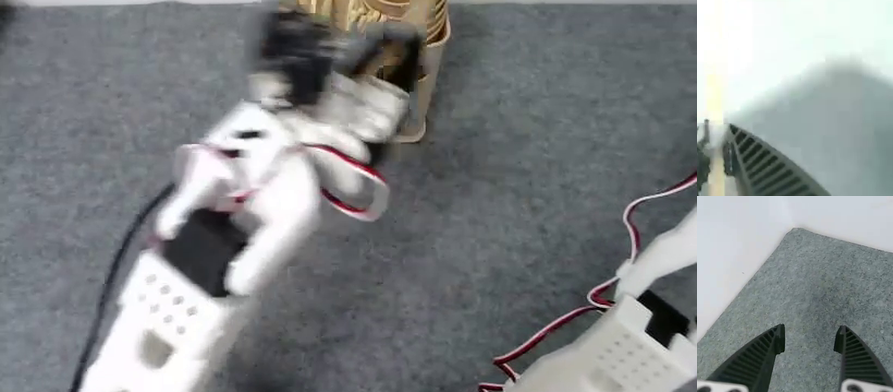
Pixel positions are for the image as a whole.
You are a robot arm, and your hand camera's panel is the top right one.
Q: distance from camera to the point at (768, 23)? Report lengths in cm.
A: approximately 58.1 centimetres
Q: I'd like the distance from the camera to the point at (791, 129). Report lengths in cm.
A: approximately 62.4 centimetres
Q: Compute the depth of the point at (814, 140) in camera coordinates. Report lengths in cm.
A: approximately 60.4 centimetres
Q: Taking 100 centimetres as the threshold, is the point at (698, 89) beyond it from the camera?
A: nope
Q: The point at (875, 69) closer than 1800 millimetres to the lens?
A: yep
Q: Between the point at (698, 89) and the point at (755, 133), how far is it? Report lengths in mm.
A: approximately 140 millimetres
